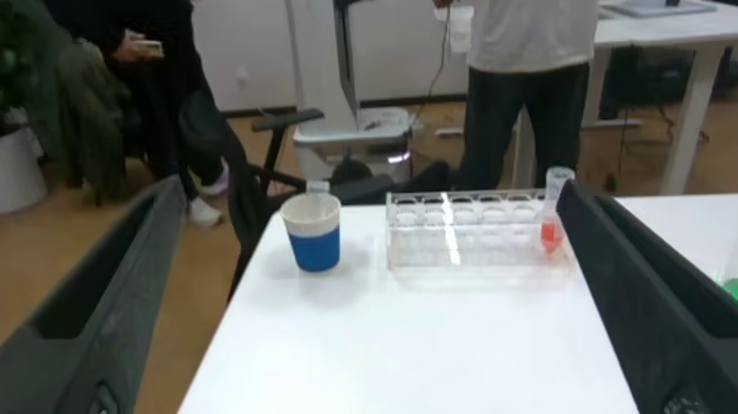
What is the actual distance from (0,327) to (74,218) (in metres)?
0.82

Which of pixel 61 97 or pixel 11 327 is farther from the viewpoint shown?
pixel 61 97

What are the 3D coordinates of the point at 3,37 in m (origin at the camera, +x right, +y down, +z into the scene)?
(-1.756, -0.818, 2.157)

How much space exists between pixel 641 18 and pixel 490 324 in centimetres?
192.6

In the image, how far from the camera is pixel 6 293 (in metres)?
1.85

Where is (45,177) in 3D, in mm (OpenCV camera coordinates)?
(-2086, -191, 2909)

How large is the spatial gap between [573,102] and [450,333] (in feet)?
3.61

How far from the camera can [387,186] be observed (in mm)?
966

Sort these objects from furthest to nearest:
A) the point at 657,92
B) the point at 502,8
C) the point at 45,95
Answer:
1. the point at 657,92
2. the point at 45,95
3. the point at 502,8

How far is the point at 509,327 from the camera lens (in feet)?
1.74

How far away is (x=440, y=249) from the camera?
65.7 centimetres

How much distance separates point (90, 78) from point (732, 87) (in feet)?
12.82

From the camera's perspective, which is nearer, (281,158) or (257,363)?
(257,363)

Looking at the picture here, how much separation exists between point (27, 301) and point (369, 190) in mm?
1649

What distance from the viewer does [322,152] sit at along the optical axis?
2.30 m

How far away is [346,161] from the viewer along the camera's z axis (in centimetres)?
227.9

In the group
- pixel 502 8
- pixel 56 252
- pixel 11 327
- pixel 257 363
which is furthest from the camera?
pixel 56 252

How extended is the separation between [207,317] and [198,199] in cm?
80.8

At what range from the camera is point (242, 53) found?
3468 mm

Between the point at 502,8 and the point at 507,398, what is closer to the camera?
the point at 507,398

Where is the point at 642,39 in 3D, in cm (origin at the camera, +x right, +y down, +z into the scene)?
(91.8, -56.6, 166.9)

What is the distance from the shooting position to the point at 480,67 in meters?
1.34

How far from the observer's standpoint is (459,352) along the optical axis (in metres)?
0.51
